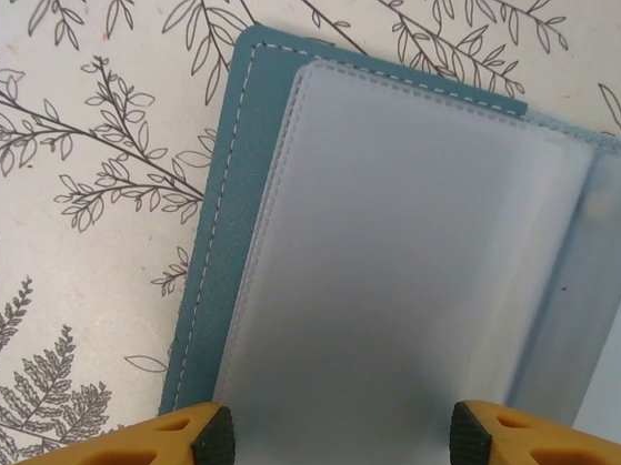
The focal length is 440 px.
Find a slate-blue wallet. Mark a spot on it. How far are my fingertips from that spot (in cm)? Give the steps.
Where the fingertips would meet: at (342, 423), depth ~ 9.4 cm
Slate-blue wallet: at (419, 243), depth ~ 9.0 cm
Ahead = object depth - fingertip depth = 9.0 - 9.4 = -0.4 cm
Right of the fingertips ~ 1.6 cm
Down from the fingertips ~ -3.8 cm
Straight-line distance = sqrt(ahead**2 + right**2 + down**2) = sqrt((-0.4)**2 + 1.6**2 + (-3.8)**2) = 4.1 cm
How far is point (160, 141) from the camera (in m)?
0.09
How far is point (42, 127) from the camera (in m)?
0.09
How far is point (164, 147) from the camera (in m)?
0.09
